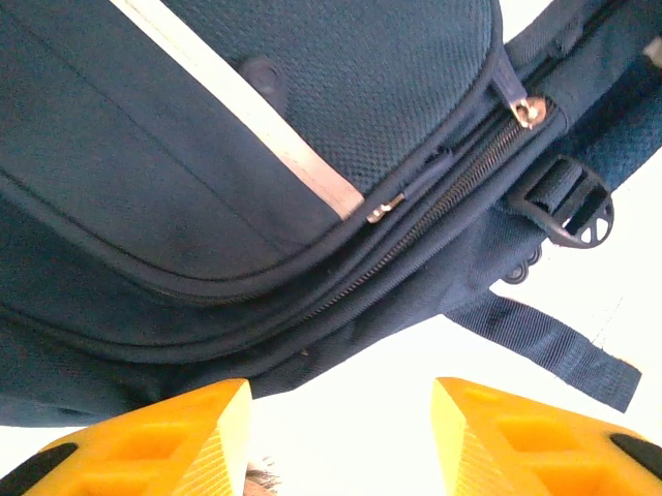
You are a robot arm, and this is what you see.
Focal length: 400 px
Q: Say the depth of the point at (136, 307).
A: 118 mm
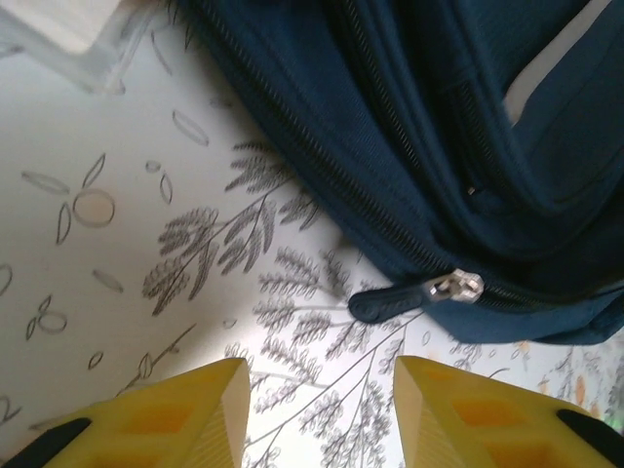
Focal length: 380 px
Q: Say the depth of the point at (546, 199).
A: 138 mm
